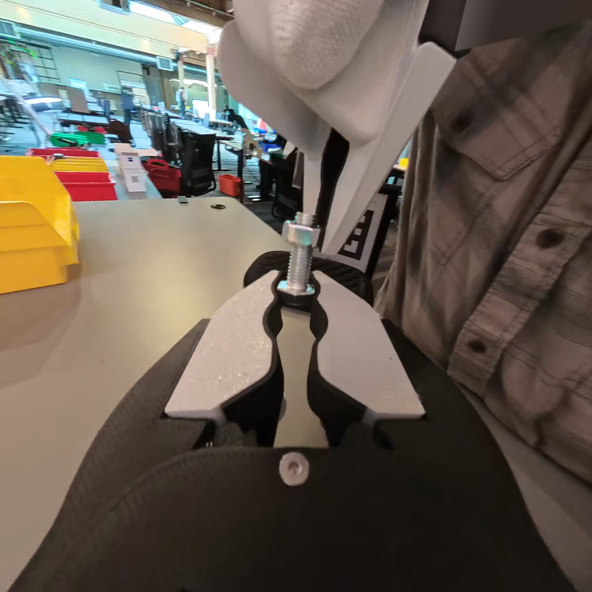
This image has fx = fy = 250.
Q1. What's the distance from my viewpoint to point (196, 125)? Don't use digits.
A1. Four thousand five hundred nine millimetres.

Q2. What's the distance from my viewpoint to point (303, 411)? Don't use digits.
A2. Two hundred eleven millimetres.

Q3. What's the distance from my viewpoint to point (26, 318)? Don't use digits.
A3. Two hundred fifty-three millimetres.

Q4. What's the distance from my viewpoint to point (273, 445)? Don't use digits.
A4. One hundred eighty-six millimetres.

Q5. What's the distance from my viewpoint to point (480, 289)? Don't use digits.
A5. Two hundred thirteen millimetres.

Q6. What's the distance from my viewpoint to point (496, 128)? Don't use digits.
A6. One hundred seventy-four millimetres.

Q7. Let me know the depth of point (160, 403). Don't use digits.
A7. Sixty-five millimetres.

